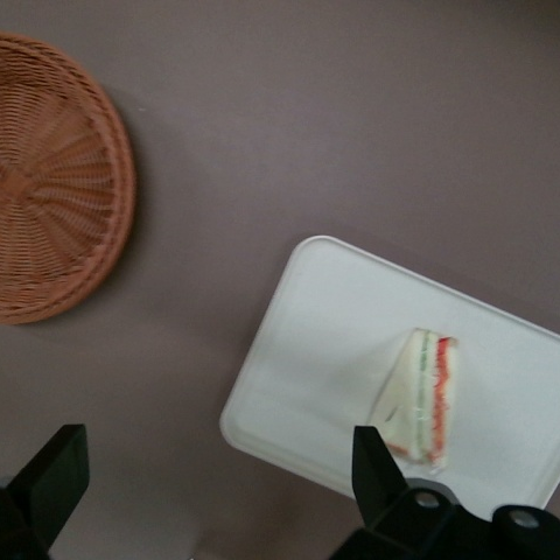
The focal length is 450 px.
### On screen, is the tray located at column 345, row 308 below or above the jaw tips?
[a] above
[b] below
a

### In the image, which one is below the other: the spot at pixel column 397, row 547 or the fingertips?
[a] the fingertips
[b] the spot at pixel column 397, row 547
b

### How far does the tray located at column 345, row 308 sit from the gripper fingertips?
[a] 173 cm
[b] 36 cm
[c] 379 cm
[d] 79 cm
b

